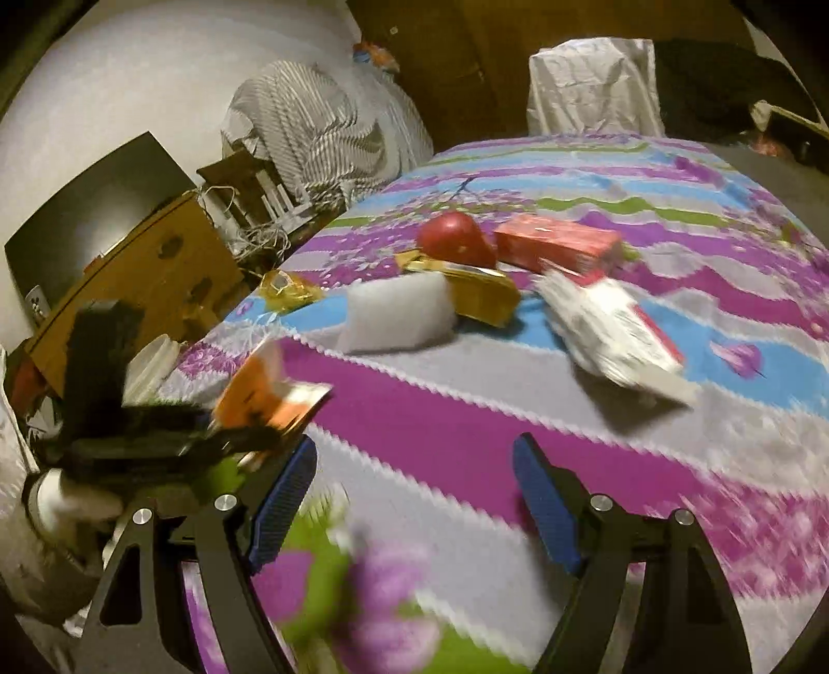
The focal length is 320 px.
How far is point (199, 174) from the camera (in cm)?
105.2
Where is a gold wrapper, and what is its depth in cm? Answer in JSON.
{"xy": [482, 291], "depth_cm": 21.7}
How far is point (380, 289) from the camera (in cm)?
22.6
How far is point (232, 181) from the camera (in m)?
1.197
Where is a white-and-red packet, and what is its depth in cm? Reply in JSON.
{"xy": [617, 332], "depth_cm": 14.3}
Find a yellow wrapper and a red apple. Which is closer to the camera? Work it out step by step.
Yellow wrapper: pixel (288, 291), depth ≈ 36.4 cm
Red apple: pixel (456, 241), depth ≈ 26.4 cm
Comparison: 26.4 < 36.4
Closer: red apple
